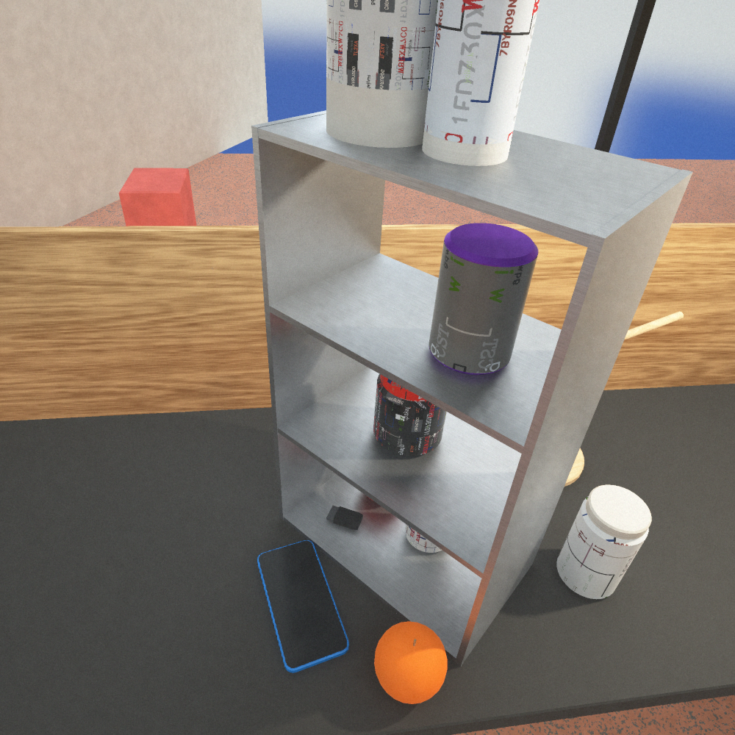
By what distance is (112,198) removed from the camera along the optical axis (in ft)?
11.914

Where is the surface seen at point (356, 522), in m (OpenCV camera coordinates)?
(-0.014, 0.209, 0.734)

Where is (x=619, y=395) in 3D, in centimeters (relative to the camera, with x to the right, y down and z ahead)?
(46.4, 5.2, 100.7)

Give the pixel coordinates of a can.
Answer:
[481,296]

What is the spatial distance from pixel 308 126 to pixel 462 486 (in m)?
0.386

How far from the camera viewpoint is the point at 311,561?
69.3cm

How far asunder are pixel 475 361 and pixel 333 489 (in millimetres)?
402

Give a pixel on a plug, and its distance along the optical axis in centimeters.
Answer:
[345,517], 74.0 centimeters

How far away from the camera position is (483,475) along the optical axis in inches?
23.72

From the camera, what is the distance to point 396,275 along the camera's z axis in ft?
2.000

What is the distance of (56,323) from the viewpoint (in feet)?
3.174

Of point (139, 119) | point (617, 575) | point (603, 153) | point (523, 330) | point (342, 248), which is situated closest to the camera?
point (603, 153)

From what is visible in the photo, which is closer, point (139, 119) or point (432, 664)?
point (432, 664)

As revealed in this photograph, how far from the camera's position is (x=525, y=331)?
1.745ft

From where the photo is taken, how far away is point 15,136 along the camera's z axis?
2894 mm

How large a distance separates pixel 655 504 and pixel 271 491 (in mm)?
565

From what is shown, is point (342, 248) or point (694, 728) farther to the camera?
point (694, 728)

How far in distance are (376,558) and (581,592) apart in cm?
25.5

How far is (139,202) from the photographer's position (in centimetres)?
148.0
